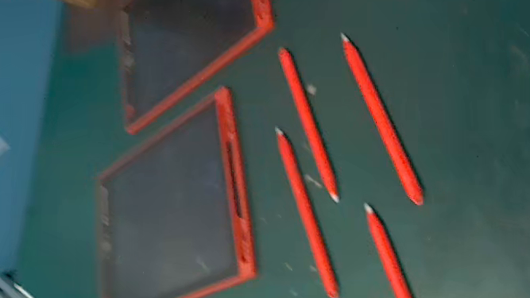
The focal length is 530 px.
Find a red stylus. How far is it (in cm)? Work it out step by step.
Position in the image: (287, 60)
Opposite edges: (282, 48), (336, 200)
Size in pixels = √((336 − 282)² + (200 − 48)²) = 161 px
True size ≈ 11.7 cm
Distance from the camera = focal length × true size / size in pixels = 530 × 11.7 / 161 = 38.5 cm
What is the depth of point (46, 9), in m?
0.72
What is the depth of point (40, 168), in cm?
68.8
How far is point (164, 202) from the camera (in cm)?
48.4
